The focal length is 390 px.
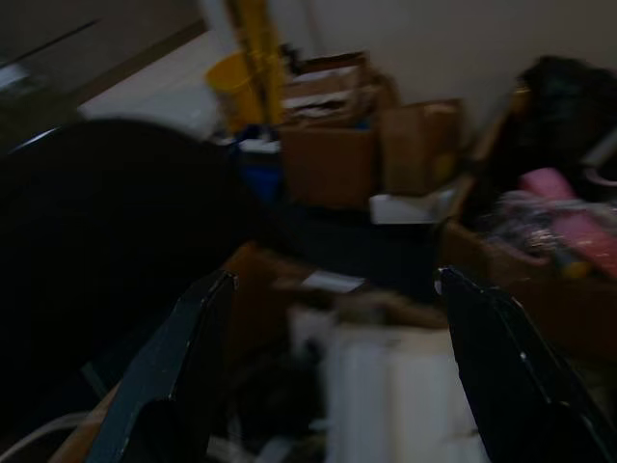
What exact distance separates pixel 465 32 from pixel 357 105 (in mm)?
274

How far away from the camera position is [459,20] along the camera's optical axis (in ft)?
2.776

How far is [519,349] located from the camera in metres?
0.072

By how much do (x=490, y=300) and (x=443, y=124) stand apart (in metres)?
0.873

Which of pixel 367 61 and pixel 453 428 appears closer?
pixel 453 428

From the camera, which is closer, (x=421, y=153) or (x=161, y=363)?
(x=161, y=363)

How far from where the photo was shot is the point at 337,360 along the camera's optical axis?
12.27 inches

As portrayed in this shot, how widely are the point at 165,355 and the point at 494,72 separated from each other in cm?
98.1

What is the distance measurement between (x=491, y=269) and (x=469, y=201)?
0.152 metres

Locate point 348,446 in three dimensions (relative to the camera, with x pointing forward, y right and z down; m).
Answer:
(0.277, 0.026, 0.152)

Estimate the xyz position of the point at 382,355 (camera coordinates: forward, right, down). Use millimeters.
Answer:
(316, 56, 100)

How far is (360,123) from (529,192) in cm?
43.9

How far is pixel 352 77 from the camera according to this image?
0.963m

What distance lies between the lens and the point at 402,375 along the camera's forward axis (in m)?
0.310

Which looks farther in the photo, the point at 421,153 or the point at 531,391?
the point at 421,153

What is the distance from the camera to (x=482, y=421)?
0.270 ft

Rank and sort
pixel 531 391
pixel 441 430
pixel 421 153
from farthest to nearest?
pixel 421 153 → pixel 441 430 → pixel 531 391

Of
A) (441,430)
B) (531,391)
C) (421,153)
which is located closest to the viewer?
(531,391)

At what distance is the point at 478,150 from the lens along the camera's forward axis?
29.93 inches

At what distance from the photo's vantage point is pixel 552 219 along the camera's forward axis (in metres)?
0.563

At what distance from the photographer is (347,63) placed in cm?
101.3

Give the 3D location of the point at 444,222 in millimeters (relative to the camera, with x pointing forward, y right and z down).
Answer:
(670, 224, -12)
